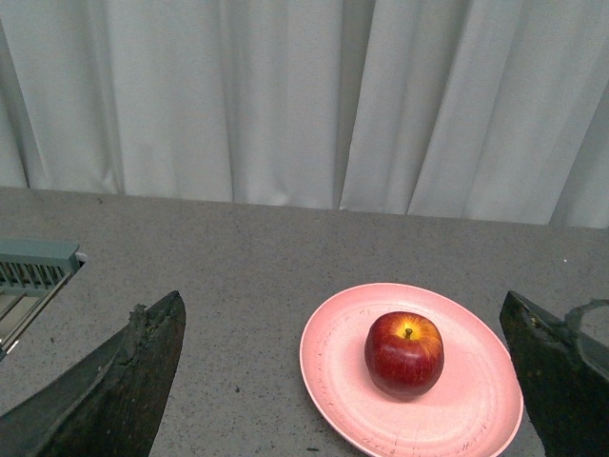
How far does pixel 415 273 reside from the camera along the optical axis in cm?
56.9

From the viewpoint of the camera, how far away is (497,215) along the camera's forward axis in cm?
71.2

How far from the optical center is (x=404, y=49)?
0.554 meters

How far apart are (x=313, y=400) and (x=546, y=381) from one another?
0.303m

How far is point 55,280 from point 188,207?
240mm

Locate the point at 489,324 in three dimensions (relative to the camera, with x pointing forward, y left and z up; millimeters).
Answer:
(489, -241, -117)

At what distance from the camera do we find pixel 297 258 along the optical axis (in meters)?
0.584

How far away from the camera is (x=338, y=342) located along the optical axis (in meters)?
0.441

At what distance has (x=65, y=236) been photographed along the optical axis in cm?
60.2

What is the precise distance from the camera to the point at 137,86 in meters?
0.610

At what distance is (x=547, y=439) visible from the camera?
8.3 centimetres

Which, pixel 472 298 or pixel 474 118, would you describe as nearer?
pixel 472 298

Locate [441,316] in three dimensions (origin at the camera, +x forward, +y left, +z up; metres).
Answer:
(0.472, -0.171, -0.103)

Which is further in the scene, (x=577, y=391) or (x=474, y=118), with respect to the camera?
(x=474, y=118)

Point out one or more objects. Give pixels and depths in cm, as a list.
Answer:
- apple [404,355]: 35.0 cm
- grey ribbed fixture [29,280]: 57.9 cm

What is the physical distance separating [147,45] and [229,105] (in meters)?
0.148

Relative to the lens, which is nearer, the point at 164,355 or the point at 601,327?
the point at 164,355

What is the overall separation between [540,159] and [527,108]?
0.098 meters
